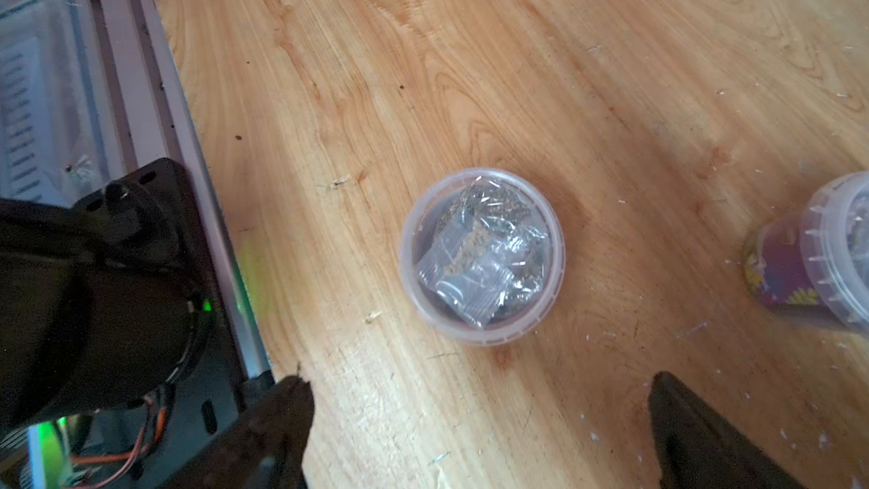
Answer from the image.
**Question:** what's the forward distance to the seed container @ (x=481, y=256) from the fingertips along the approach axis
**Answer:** 5.7 cm

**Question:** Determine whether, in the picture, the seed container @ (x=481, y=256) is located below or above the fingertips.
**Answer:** above

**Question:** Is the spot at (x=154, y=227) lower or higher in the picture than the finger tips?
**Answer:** higher

